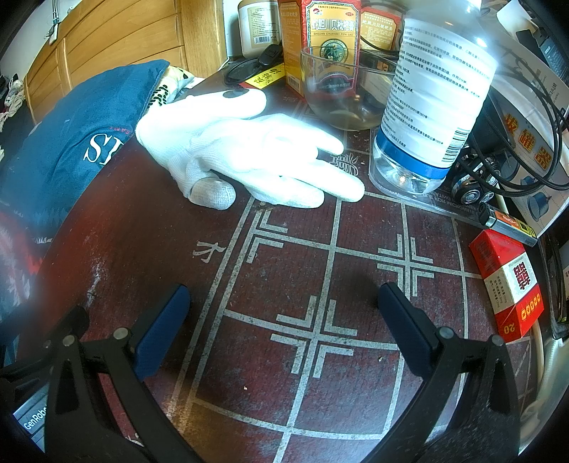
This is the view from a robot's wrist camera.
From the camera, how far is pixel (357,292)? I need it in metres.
0.071 metres

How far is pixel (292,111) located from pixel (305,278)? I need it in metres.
0.125 metres

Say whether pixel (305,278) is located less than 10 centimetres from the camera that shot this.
yep

